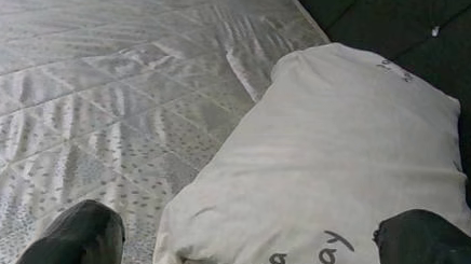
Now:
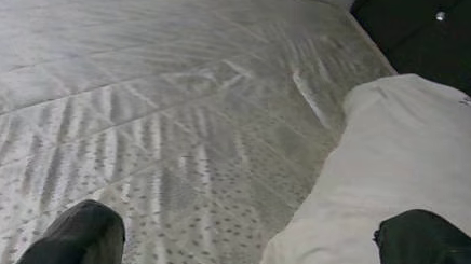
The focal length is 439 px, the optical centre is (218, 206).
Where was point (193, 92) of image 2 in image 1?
[115, 73]
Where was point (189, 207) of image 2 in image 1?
[95, 182]
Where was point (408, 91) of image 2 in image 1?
[326, 57]
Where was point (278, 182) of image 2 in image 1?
[195, 155]
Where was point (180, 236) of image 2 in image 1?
hidden
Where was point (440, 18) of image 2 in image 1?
out of view
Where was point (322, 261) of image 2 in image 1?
[211, 220]
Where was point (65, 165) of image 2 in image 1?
out of view
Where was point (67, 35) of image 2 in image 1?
out of view
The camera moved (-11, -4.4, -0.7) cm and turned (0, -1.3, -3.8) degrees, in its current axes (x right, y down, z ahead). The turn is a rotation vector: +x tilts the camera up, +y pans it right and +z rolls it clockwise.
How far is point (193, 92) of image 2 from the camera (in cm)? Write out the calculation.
Match in image 1: (115, 73)
Lens distortion: small
With the camera's turn undone = (115, 73) rotated by (0, 1.3, 3.8) degrees = (134, 67)
Parallax in x = 134 − 193 = -59 px
Pixels from centre = 134 − 218 = -84 px
Depth = (focal length × move right − pixels from centre × move ahead) ÷ parallax = (439 × (-11) − (-84) × (-0.7)) ÷ (-59) = (-4829 − 58.8) ÷ (-59) = -4887.8 ÷ (-59) = 82.8 cm
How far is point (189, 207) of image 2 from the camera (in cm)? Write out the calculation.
Match in image 1: (95, 182)
Lens distortion: small
With the camera's turn undone = (95, 182) rotated by (0, 1.3, 3.8) degrees = (108, 174)
Parallax in x = 108 − 189 = -81 px
Pixels from centre = 108 − 218 = -110 px
Depth = (focal length × move right − pixels from centre × move ahead) ÷ parallax = (439 × (-11) − (-110) × (-0.7)) ÷ (-81) = (-4829 − 77) ÷ (-81) = -4906 ÷ (-81) = 60.6 cm
